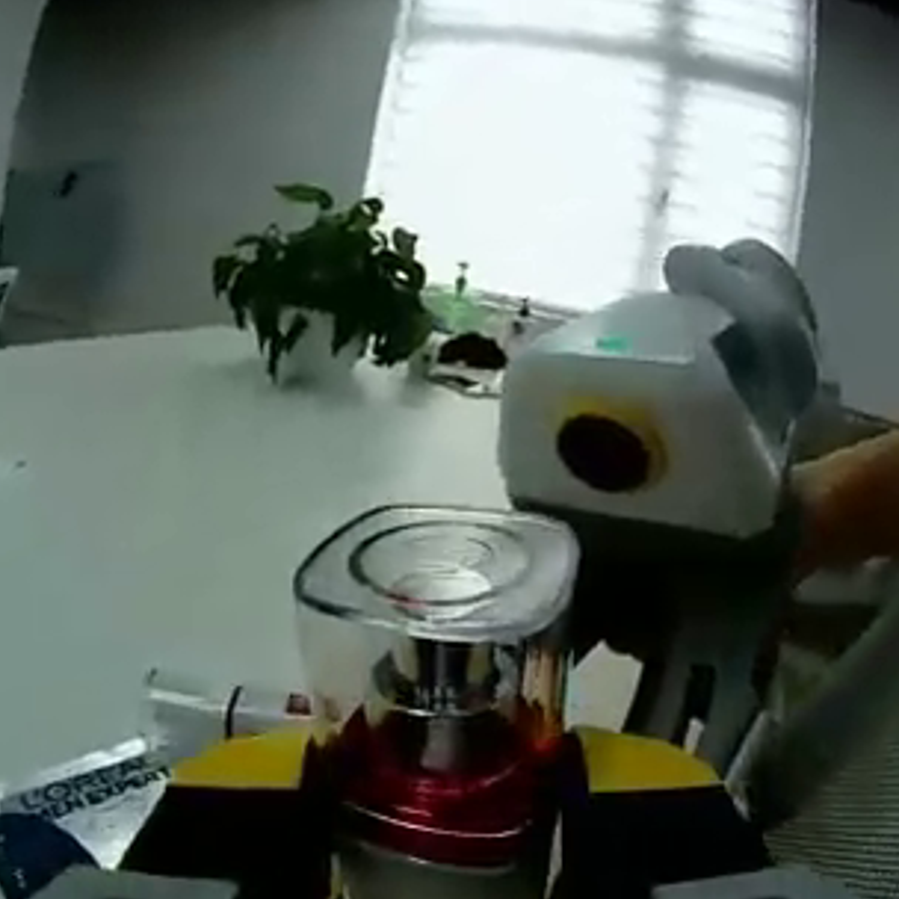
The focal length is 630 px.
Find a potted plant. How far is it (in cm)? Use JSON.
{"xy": [329, 288], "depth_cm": 91.5}
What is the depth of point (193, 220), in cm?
257.4
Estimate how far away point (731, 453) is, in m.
0.13
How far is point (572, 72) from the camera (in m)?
2.15
